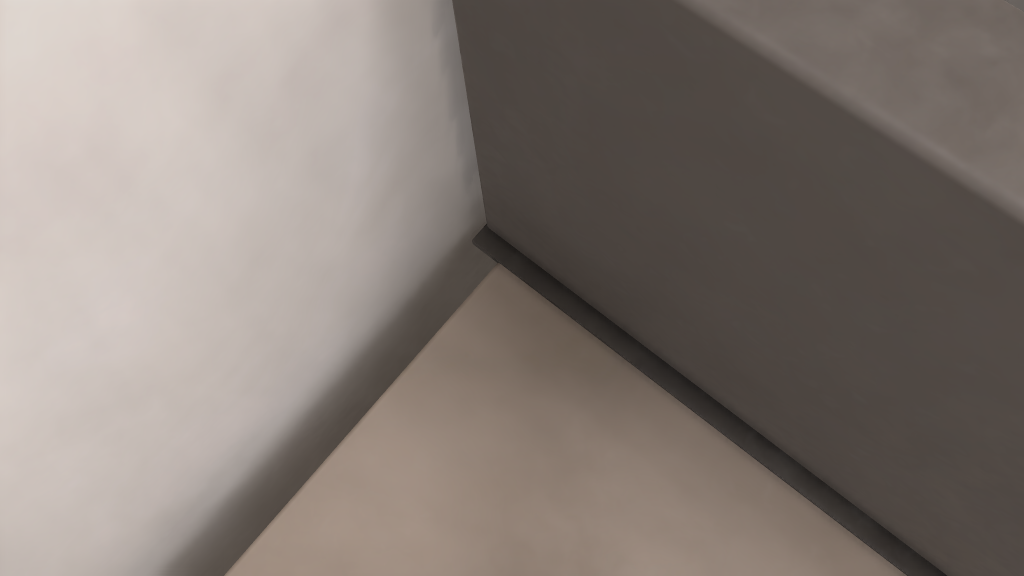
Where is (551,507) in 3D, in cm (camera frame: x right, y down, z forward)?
(5.3, 29.3, 118.4)

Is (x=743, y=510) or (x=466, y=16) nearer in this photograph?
(x=466, y=16)

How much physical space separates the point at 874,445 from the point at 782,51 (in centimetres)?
55.2

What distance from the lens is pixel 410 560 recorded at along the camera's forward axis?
1.17 m

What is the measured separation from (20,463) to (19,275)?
0.24m

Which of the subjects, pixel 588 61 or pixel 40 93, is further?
pixel 588 61

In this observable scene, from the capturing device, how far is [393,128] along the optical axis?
995 millimetres

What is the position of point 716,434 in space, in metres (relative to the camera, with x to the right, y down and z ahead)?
(0.279, 0.200, 1.208)

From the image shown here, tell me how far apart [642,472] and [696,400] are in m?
0.12

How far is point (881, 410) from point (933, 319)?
0.22 m

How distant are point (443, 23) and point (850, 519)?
811 mm

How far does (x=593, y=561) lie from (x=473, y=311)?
14.98 inches

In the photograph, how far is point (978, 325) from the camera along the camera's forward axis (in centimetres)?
63.9

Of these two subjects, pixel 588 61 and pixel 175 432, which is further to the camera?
pixel 175 432

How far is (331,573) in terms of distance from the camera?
1.17m

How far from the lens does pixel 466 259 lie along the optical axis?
152.1cm

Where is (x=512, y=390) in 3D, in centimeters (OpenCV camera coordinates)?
(0.1, 14.3, 123.7)

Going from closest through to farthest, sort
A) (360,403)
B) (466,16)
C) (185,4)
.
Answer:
1. (185,4)
2. (466,16)
3. (360,403)

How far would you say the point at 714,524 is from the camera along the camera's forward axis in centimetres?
117.0

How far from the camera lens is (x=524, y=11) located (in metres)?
0.73

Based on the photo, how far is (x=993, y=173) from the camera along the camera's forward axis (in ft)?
1.73

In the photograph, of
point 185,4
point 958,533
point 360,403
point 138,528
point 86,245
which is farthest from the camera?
point 360,403

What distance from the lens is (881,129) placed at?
0.55 meters
